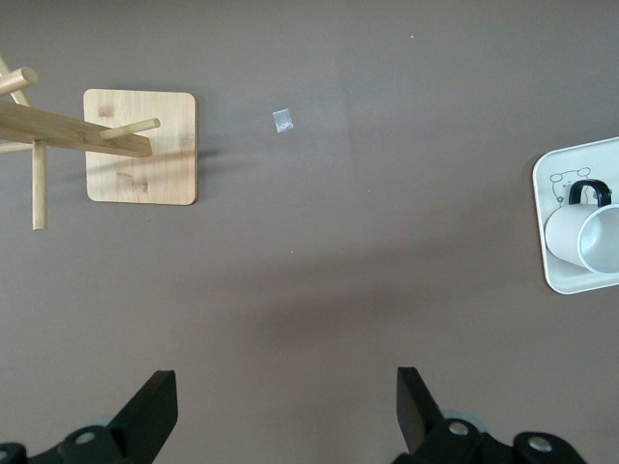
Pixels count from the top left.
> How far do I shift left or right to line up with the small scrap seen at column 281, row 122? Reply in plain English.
That's 0.034 metres left.
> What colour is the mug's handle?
The mug's handle is black.
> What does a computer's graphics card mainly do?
A graphics card mainly produces the images shown on the screen.
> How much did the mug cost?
Can't tell from the photo.
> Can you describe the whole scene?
A wooden stand with pegs is at the upper left of a grey-brown surface, and a white mug lies on its side on a white tray at the right. A small pale scrap lies between them, and two dark gripper fingers reach in from the bottom edge.
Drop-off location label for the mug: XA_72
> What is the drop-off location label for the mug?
The drop-off location label for the mug is XA_72.
